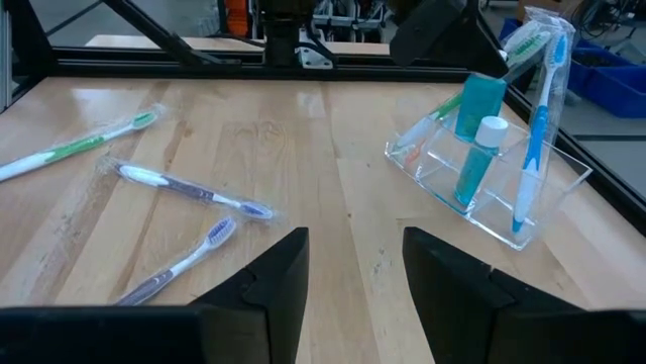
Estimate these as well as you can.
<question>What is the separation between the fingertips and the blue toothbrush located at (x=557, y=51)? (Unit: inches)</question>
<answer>11.1</answer>
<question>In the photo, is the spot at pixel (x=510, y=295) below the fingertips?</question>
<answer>yes</answer>
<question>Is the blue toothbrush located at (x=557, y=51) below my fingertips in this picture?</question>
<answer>no</answer>
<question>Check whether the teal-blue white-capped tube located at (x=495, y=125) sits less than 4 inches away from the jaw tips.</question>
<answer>no</answer>
